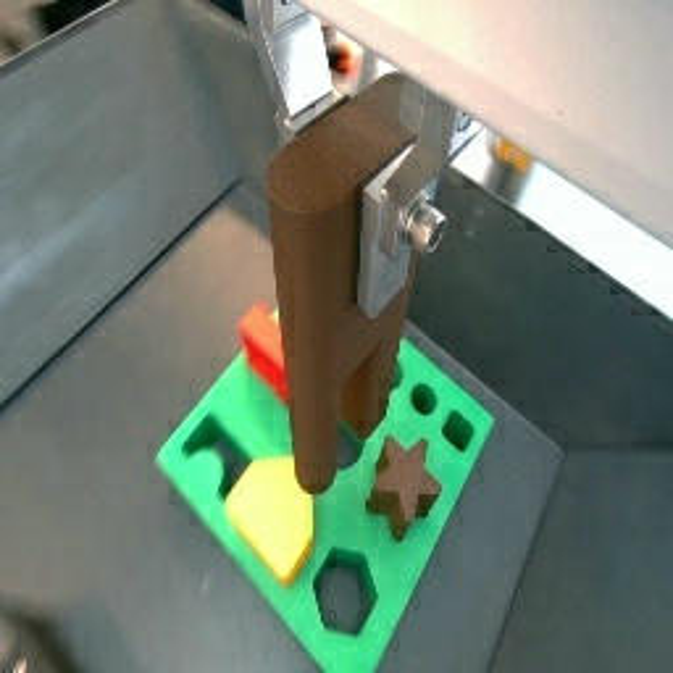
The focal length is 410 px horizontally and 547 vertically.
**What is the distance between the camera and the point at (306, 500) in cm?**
31.1

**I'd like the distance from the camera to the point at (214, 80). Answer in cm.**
54.3

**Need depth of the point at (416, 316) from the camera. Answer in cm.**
49.5

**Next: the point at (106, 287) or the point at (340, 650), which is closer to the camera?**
point at (340, 650)

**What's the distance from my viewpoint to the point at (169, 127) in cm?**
53.3

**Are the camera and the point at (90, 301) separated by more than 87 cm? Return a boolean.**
false

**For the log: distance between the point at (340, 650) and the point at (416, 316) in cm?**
28.6

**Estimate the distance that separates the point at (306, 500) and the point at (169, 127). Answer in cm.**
41.8

